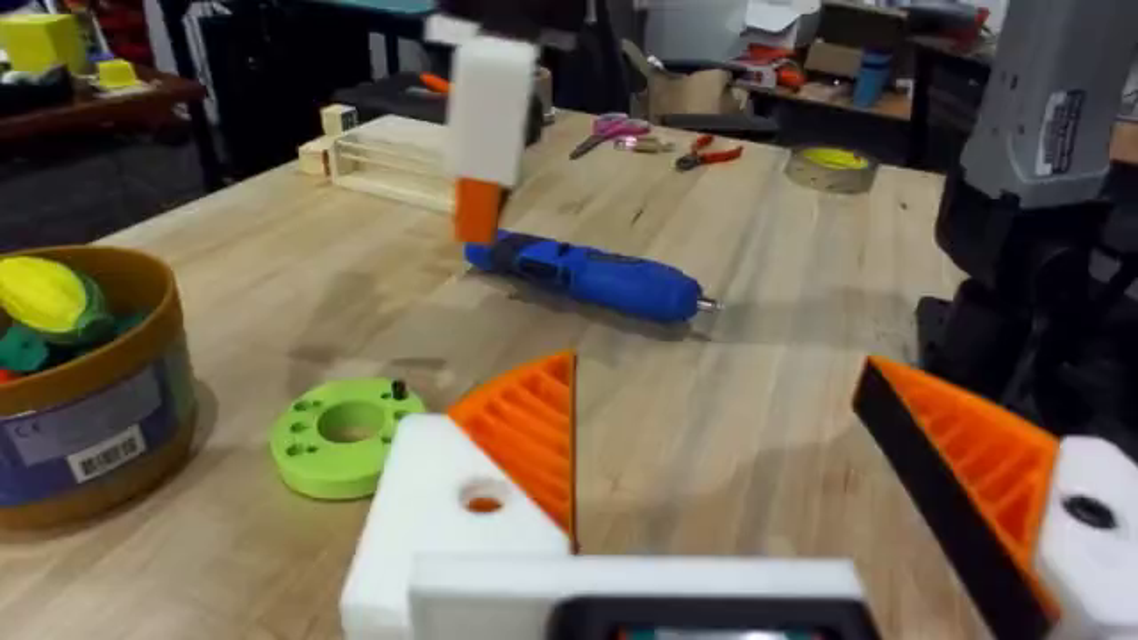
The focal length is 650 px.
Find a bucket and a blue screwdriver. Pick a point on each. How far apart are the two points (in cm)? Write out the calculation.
Bucket: pixel (96, 415), depth ≈ 30.3 cm
Blue screwdriver: pixel (642, 287), depth ≈ 49.8 cm
Offset in the image plane ≈ 28.9 cm
Depth offset = 49.8 - 30.3 = 19.5 cm
Straight-line distance = √(offset in the image plane² + depth offset²) = √(28.9² + 19.5²) = 34.9 cm
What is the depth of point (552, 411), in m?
0.16
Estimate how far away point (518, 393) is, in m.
0.17
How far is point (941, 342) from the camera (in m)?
0.46
